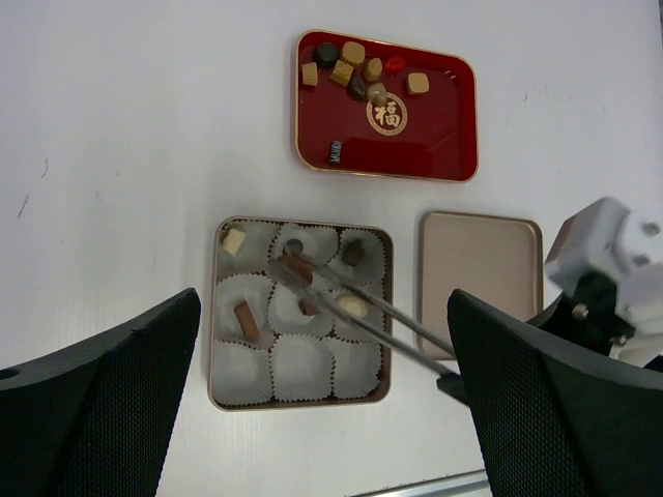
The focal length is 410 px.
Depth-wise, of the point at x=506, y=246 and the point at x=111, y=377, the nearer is the point at x=111, y=377.
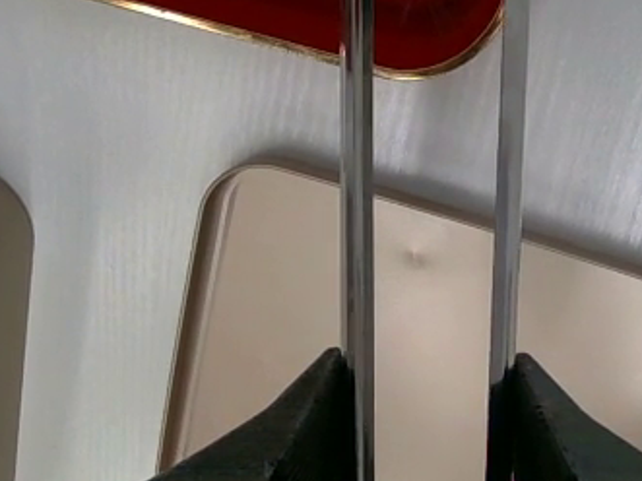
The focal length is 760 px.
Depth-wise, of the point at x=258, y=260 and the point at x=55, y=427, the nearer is the point at x=258, y=260.
